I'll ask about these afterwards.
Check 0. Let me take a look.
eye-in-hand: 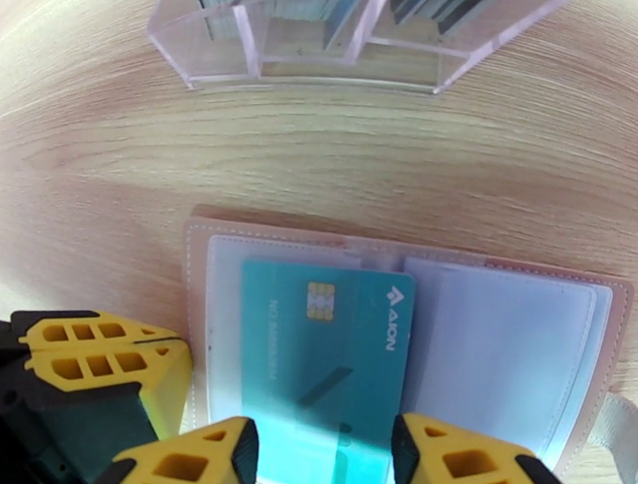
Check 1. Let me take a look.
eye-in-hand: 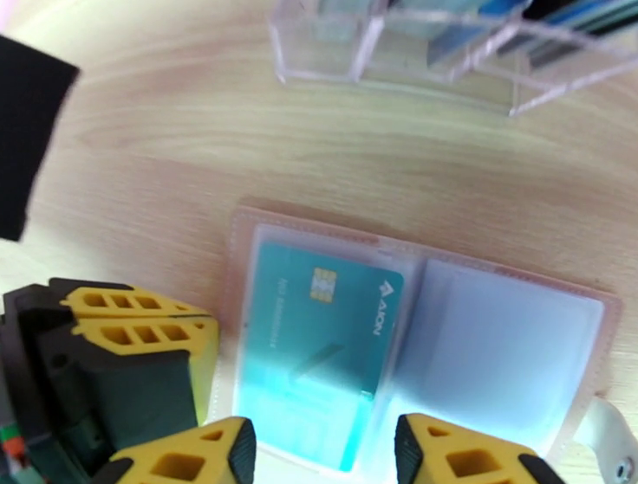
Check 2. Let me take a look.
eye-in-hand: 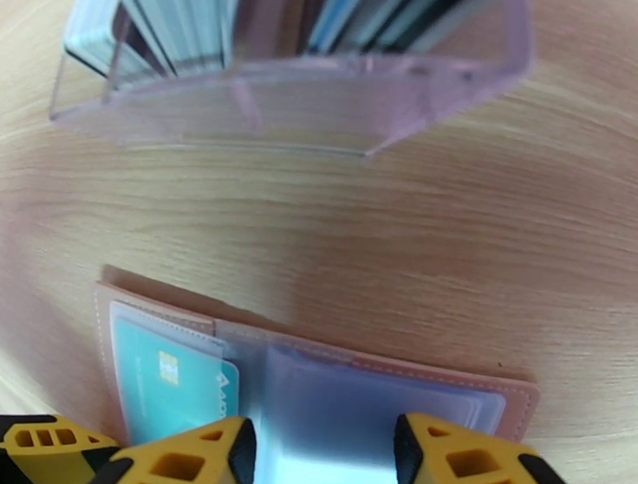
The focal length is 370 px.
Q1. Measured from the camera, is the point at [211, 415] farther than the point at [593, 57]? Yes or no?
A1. Yes

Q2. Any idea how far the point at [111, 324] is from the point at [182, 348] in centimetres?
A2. 3.6 cm

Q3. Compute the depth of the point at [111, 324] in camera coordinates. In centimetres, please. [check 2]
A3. 11.7 cm

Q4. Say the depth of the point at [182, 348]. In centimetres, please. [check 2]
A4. 10.7 cm

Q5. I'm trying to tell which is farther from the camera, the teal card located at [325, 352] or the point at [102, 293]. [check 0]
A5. The point at [102, 293]

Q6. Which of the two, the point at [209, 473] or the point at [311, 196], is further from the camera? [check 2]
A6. The point at [311, 196]

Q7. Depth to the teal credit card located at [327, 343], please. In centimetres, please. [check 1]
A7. 12.7 cm

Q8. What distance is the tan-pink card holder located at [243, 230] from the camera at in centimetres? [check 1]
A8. 14.5 cm

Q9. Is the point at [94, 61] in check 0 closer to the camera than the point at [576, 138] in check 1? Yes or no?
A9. No

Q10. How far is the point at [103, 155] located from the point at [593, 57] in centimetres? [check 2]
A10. 17.3 cm

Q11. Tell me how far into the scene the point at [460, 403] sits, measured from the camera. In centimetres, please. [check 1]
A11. 11.9 cm

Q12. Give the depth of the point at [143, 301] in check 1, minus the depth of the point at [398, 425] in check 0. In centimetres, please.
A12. 4.6 cm

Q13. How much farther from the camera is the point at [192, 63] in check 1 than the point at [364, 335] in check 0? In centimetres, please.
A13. 4.6 cm

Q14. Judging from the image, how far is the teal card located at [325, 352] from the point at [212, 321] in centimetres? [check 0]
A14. 4.5 cm

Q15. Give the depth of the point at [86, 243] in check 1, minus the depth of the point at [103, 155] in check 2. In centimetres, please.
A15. 5.9 cm

